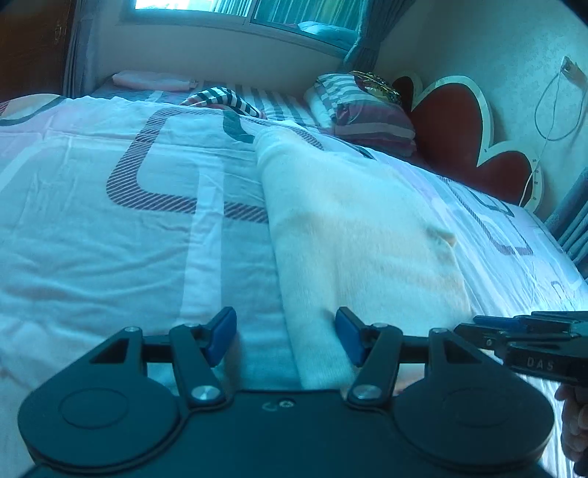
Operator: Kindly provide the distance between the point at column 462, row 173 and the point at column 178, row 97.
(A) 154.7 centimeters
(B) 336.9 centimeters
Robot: A
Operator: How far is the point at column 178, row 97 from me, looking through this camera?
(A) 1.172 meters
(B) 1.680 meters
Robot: A
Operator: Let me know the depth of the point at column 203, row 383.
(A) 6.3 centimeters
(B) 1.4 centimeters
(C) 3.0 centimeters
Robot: A
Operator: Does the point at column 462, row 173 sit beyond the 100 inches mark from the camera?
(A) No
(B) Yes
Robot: A
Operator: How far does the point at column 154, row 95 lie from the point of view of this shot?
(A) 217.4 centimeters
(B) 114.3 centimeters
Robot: B
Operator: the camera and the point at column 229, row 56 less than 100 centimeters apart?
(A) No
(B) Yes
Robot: A
